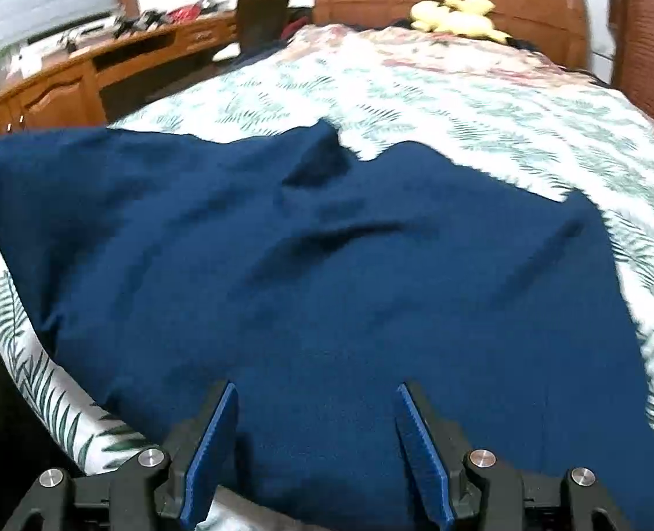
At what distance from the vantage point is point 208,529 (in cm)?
12.2

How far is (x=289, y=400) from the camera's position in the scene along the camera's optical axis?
0.403ft

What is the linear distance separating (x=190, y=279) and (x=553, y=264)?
20.1 centimetres

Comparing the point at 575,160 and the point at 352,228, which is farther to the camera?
the point at 575,160

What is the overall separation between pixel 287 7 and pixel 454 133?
1.224 m

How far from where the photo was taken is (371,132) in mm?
463

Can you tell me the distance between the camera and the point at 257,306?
0.152m

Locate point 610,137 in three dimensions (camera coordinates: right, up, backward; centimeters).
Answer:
(51.5, 24.7, -47.6)

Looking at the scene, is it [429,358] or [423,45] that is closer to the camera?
[429,358]

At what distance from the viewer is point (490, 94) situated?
0.642 metres

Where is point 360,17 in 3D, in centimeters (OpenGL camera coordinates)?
(17.1, 127.4, -151.4)

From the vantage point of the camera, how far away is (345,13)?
1528 millimetres

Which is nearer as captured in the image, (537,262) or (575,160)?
(537,262)

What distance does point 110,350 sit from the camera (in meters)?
0.131

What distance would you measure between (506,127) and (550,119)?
0.147 meters

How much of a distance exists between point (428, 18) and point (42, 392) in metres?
1.794

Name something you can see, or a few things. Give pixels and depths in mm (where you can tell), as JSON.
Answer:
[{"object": "leaf-print bed cover", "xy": [494, 101], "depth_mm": 602}, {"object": "large navy blue garment", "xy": [320, 280]}, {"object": "wooden desk", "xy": [29, 89]}, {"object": "yellow plush toy", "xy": [459, 17], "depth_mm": 1272}]

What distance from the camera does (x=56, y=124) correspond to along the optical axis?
2.708 feet
